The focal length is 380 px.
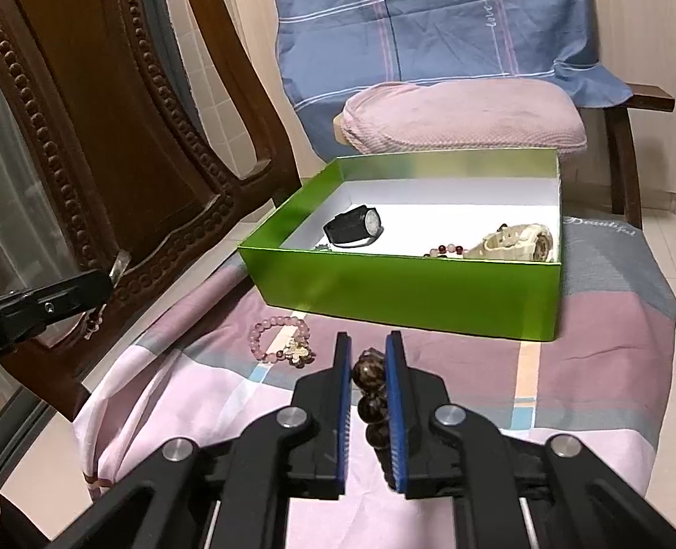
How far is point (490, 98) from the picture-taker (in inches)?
20.77

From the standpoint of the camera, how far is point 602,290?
0.251m

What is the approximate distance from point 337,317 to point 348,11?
39.67 inches

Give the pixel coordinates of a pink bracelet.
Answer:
(279,337)

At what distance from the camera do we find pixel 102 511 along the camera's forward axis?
46 millimetres

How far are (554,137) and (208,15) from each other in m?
0.452

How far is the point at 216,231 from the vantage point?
1.286 ft

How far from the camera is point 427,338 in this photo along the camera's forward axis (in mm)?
287

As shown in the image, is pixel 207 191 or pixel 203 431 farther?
pixel 207 191

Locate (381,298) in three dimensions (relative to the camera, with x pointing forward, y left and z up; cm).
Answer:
(29.3, -3.3, -1.9)

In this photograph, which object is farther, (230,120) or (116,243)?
(230,120)

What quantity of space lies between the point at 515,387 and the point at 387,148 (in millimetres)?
368

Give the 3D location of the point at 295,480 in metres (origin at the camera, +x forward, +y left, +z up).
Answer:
(0.065, 0.009, -0.040)

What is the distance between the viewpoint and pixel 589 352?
0.715 feet

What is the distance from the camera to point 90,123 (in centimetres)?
27.1

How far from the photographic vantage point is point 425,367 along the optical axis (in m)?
0.265

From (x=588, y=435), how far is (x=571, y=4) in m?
1.031

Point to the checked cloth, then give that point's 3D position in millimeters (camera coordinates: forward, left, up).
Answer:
[591, 358], at (214, -174, -62)

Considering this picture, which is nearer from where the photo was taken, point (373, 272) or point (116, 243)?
point (373, 272)
